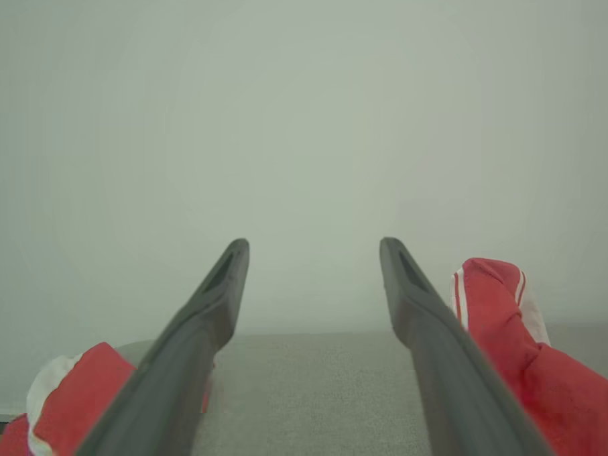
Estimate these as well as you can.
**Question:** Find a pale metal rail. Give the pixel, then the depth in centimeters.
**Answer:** I'd need a view that shows the pale metal rail, and this one doesn't.

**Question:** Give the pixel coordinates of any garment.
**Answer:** (524, 346)

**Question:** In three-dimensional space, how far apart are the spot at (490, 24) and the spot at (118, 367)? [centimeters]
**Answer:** 76.2 centimetres

